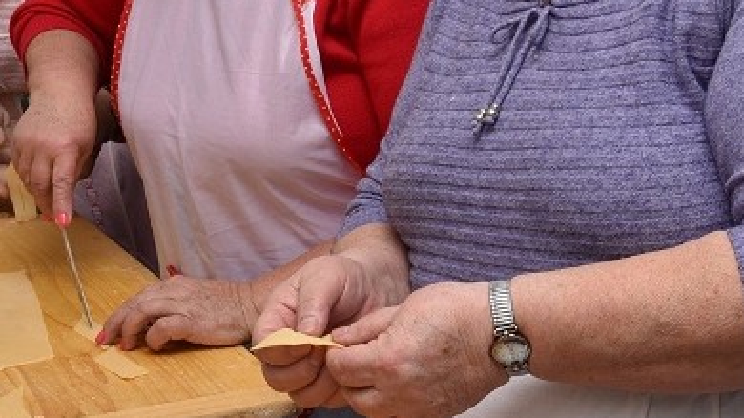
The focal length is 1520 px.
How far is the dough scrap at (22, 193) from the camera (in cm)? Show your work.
Opposite edges: (13, 164), (28, 220)
Real size ≈ 7.4 cm
Size in pixels = √((28 − 13)² + (220 − 164)²) = 58 px
Depth = focal length × real size / size in pixels = 1520 × 7.4 / 58 = 193.9 cm
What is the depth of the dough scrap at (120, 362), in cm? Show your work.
Opposite edges: (97, 351), (146, 374)
Real size ≈ 5.3 cm
Size in pixels = √((146 − 97)² + (374 − 351)²) = 54 px
Depth = focal length × real size / size in pixels = 1520 × 5.3 / 54 = 149.2 cm
